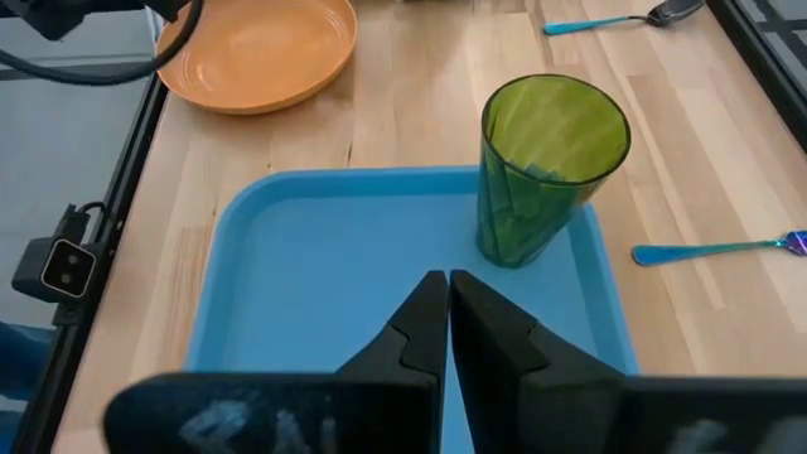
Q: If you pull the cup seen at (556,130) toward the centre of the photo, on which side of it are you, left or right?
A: left
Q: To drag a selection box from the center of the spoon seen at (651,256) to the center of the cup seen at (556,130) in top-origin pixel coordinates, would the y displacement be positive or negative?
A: negative
